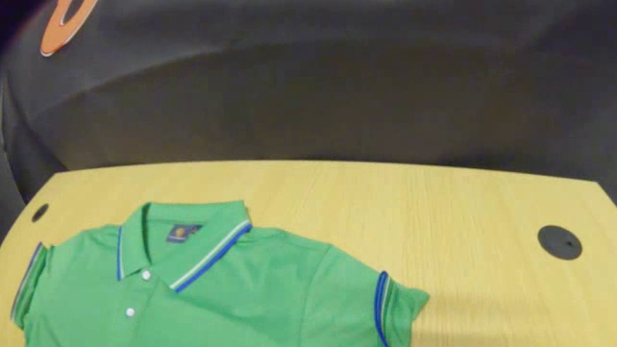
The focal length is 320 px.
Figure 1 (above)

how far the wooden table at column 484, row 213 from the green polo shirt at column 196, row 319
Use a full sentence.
As the crow flies, the wooden table at column 484, row 213 to the green polo shirt at column 196, row 319 is 0.313 meters.

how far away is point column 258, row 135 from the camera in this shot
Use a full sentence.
Looking through the camera, point column 258, row 135 is about 0.423 meters away.

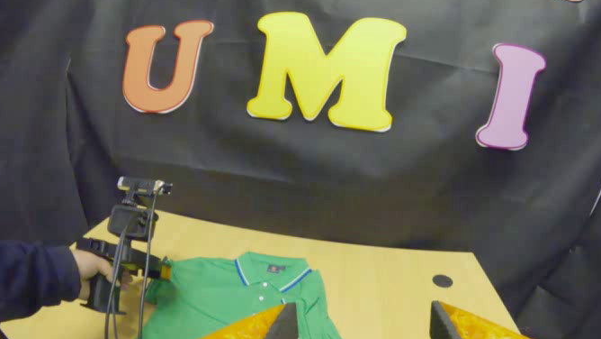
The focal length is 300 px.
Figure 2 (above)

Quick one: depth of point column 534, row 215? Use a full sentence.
Looking through the camera, point column 534, row 215 is about 0.618 meters away.

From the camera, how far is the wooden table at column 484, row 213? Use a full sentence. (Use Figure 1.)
From where the picture was taken, the wooden table at column 484, row 213 is about 0.294 meters away.

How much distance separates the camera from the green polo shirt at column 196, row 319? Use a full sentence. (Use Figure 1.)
The photo places the green polo shirt at column 196, row 319 at a depth of 0.218 meters.

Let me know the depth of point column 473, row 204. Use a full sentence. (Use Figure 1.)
The depth of point column 473, row 204 is 0.311 meters.

